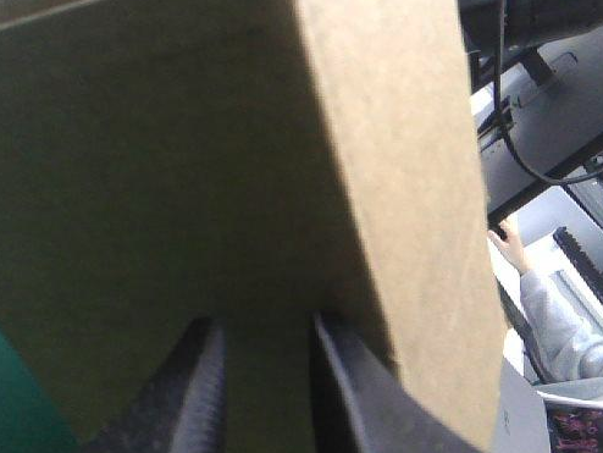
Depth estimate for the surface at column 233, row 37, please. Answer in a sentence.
The surface at column 233, row 37 has a depth from the camera of 3.6 in.
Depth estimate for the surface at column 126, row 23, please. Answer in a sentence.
The surface at column 126, row 23 has a depth from the camera of 3.8 in.
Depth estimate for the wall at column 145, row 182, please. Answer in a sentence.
The wall at column 145, row 182 has a depth from the camera of 4.4 in.
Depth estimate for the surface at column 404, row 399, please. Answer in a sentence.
The surface at column 404, row 399 has a depth from the camera of 3.4 in.
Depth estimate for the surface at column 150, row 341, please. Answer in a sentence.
The surface at column 150, row 341 has a depth from the camera of 5.3 in.
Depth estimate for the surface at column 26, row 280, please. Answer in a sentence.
The surface at column 26, row 280 has a depth from the camera of 5.5 in.
